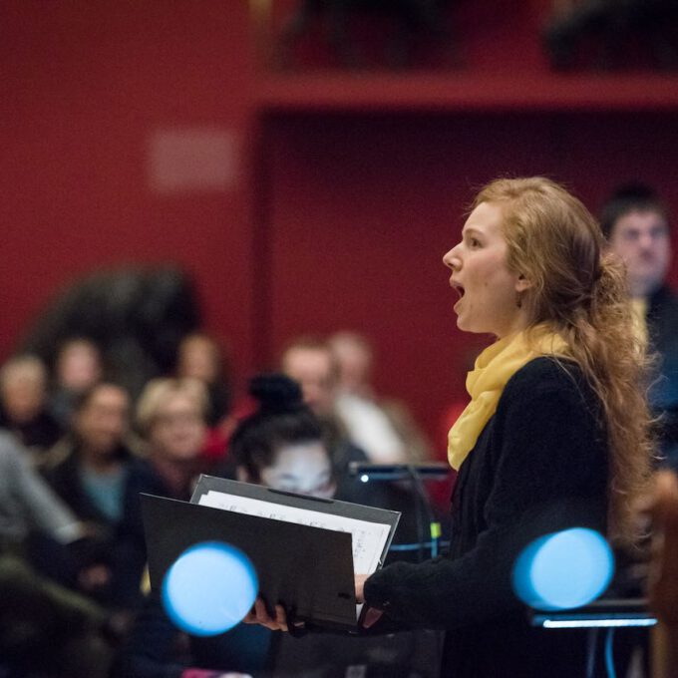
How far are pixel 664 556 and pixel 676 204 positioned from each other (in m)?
13.1

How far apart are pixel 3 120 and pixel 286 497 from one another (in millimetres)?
12269

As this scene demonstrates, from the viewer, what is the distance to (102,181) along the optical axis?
54.5 feet

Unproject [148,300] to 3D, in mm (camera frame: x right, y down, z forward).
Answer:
(-1060, -213, 15312)

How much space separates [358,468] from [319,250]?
11036mm

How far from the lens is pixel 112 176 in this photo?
1661 centimetres

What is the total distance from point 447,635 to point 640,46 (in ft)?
39.4

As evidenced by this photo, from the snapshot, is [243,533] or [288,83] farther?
[288,83]

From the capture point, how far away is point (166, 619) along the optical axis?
5.76 meters

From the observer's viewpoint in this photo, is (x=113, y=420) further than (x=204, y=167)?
No

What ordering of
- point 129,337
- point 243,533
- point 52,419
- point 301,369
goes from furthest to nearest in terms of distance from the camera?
1. point 129,337
2. point 52,419
3. point 301,369
4. point 243,533

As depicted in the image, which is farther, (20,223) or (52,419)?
(20,223)

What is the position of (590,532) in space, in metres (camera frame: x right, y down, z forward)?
(0.33, 0.26, 3.64)

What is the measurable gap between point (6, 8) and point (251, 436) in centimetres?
1087

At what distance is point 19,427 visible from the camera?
11.5 metres

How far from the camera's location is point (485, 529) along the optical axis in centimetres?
382

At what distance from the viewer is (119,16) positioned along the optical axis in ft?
54.0

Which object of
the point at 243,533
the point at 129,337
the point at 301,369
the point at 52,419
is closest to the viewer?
the point at 243,533

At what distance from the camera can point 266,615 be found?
169 inches

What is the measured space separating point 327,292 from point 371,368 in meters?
0.52

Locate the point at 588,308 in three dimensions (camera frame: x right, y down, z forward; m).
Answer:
(0.36, -0.04, 4.02)

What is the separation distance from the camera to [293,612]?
425 centimetres

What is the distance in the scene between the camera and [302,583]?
13.6ft
